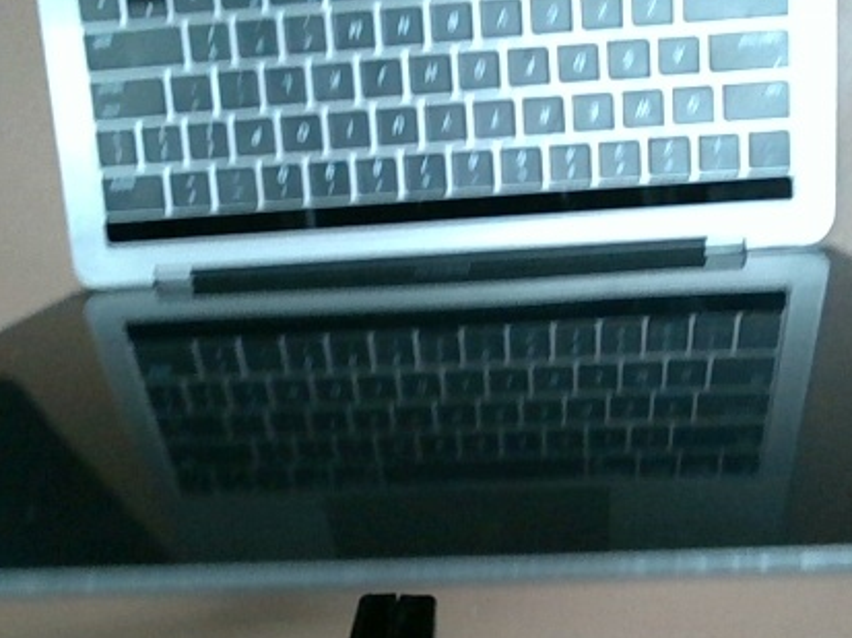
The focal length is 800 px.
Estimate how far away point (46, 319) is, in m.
0.294
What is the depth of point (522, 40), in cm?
30.0
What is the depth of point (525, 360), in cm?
22.0
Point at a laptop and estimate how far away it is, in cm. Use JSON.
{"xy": [351, 54], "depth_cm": 30.5}
